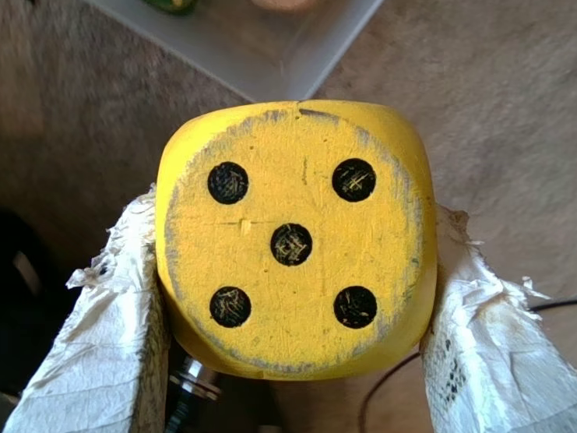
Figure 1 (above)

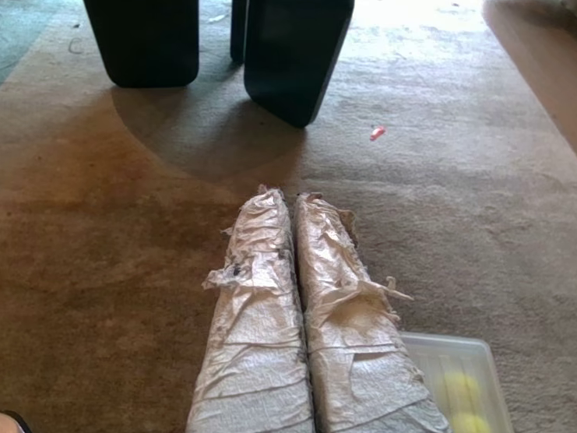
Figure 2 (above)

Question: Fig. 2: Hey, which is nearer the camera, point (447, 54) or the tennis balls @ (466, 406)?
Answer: tennis balls @ (466, 406)

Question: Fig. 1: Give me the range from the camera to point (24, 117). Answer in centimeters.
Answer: 44.9

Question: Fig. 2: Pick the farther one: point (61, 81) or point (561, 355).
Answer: point (61, 81)

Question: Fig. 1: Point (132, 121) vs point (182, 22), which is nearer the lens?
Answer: point (182, 22)

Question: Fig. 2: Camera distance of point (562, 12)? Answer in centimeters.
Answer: 201.6

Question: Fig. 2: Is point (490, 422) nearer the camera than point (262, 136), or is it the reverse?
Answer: point (490, 422)

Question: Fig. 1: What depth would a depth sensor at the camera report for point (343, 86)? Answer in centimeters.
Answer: 44.4

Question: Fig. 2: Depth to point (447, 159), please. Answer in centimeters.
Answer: 123.4

